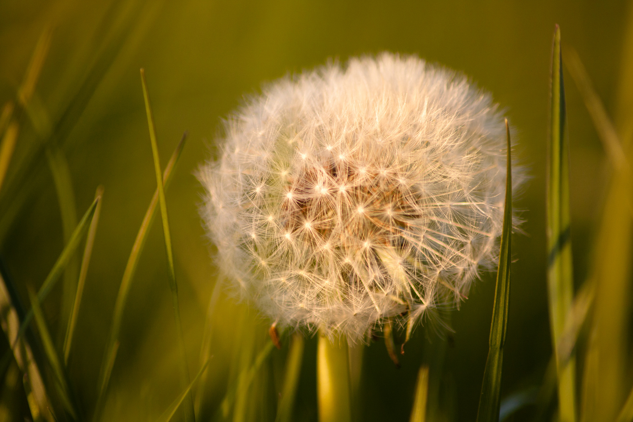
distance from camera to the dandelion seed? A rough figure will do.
6 centimeters.

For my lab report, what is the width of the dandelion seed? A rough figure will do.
4 centimeters.

